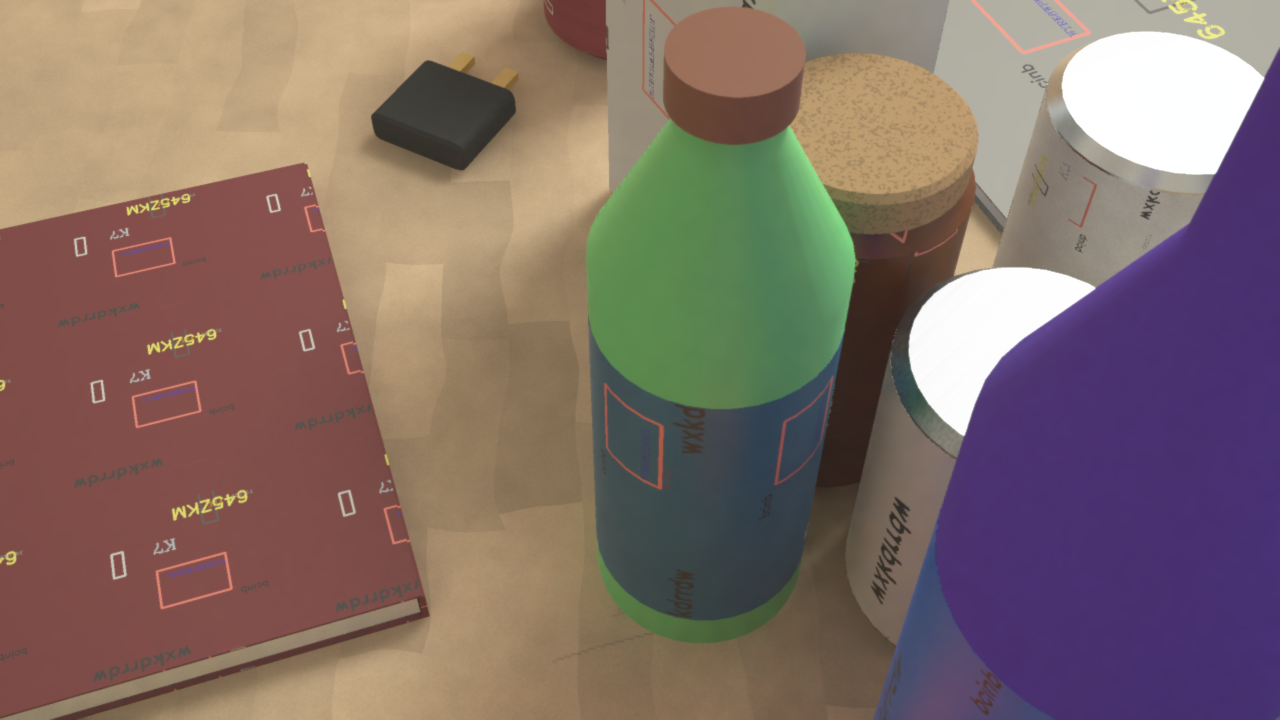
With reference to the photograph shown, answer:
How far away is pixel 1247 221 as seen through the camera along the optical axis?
0.191 meters

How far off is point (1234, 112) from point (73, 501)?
0.384 m

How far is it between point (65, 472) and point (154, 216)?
117mm

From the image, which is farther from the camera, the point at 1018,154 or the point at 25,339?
the point at 1018,154

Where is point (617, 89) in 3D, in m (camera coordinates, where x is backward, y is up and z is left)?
(-0.508, 0.099, 0.008)

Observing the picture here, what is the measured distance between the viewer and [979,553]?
0.819 feet

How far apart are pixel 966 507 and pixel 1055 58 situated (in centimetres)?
39.5

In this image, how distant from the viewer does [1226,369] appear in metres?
0.204

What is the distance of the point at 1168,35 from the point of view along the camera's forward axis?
0.445 metres

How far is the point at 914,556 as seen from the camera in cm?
38.7

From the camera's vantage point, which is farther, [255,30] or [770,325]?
[255,30]

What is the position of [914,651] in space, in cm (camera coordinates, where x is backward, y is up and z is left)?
(-29.9, -6.3, -5.9)

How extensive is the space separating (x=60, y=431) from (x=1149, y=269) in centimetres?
37.0

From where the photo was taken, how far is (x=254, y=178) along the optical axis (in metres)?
0.540

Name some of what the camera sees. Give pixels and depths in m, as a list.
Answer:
- bottle (714, 338): 0.318 m

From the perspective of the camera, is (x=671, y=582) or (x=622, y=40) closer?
(x=671, y=582)

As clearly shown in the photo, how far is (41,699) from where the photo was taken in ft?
1.323

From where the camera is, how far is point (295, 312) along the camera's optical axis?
497mm
